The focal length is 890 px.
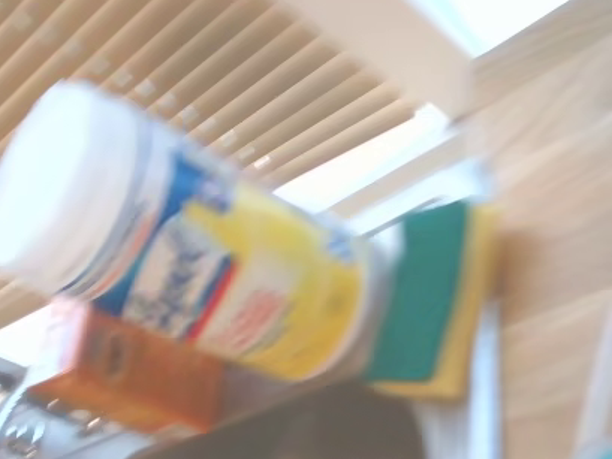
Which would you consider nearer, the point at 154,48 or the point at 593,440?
the point at 593,440

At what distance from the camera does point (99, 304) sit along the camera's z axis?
1.589ft

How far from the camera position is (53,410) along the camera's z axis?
0.824m

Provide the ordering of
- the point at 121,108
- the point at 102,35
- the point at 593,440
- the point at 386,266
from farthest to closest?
the point at 102,35 > the point at 386,266 > the point at 121,108 > the point at 593,440

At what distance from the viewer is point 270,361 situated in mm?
542

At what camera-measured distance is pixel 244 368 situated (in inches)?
24.98

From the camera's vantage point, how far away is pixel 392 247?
563mm

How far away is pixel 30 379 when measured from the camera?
1.951 ft

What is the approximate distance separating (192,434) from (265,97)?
26.7 centimetres

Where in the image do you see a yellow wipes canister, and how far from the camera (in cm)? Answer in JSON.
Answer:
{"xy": [184, 259], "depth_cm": 48.1}

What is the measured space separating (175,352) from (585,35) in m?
0.336

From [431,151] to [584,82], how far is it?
19.9 centimetres

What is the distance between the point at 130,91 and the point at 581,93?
1.214ft

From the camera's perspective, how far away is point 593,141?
0.480 m

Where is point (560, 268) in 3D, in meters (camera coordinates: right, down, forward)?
(0.132, 0.020, 0.463)

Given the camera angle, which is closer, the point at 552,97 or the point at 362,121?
the point at 552,97

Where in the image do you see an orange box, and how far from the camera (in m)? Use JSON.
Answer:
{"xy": [126, 373], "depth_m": 0.595}

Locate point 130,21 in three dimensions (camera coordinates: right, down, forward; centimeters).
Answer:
(-12.6, -15.0, 66.4)

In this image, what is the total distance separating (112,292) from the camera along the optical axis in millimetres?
475
